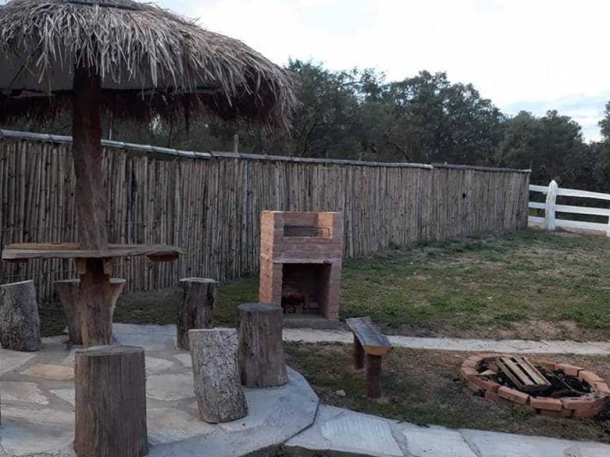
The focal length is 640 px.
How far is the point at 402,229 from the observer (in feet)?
40.7

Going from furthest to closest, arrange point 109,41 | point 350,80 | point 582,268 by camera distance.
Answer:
point 350,80 > point 582,268 > point 109,41

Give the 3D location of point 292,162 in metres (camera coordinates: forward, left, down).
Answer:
(9.70, 0.18, -1.00)

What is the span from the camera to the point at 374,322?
702 centimetres

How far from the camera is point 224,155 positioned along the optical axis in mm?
8555

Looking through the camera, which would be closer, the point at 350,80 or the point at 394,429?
the point at 394,429

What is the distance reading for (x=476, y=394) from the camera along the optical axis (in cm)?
491

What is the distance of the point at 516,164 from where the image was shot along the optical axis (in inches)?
992

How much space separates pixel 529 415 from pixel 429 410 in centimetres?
71

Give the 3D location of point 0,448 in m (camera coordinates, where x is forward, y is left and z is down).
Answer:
(3.15, 1.49, 1.07)

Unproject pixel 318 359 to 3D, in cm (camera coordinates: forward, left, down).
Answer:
(561, -12, 114)

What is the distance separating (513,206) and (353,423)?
13.8m

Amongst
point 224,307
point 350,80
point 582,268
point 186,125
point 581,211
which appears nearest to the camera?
point 186,125

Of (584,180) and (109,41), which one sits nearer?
(109,41)

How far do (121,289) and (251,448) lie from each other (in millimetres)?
1923

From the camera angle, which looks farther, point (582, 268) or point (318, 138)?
point (318, 138)

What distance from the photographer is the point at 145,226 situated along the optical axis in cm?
759

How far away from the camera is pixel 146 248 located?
4672 mm

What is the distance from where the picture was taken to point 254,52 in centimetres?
448

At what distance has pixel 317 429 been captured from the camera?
12.7ft

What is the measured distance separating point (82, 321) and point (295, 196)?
5530 millimetres

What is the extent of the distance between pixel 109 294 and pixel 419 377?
2525 millimetres

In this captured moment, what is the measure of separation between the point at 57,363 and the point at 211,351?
1.60m
